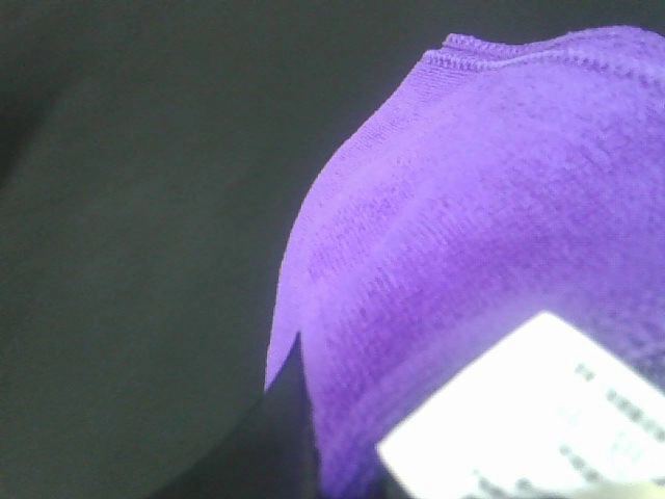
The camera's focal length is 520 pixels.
> Could you work out the distance between the spot at (x=84, y=277) and the spot at (x=447, y=28)? Give it in centimeters.
From the spot at (x=84, y=277) to the spot at (x=447, y=28) it is 50 centimetres.
> depth from camera for the spot at (x=388, y=62)
Give it in centimeters.
The scene depth at the spot at (x=388, y=62) is 62 centimetres.
> Along the viewing direction, how far away is the spot at (x=153, y=106)? Give it in centimeters.
Seen from the camera, the spot at (x=153, y=106) lies at a depth of 61 centimetres.
> closer one? the spot at (x=268, y=34) / the spot at (x=24, y=297)
Of the spot at (x=24, y=297) and the spot at (x=268, y=34), the one nearer the lens is the spot at (x=24, y=297).
> Estimate depth: the spot at (x=149, y=386). Give it in centimeters.
The estimated depth of the spot at (x=149, y=386) from the camera is 46 centimetres.
> How do the spot at (x=447, y=28) and the spot at (x=84, y=277) compare, which is closer to the camera?
Depth-wise, of the spot at (x=447, y=28) and the spot at (x=84, y=277), the nearer is the spot at (x=84, y=277).
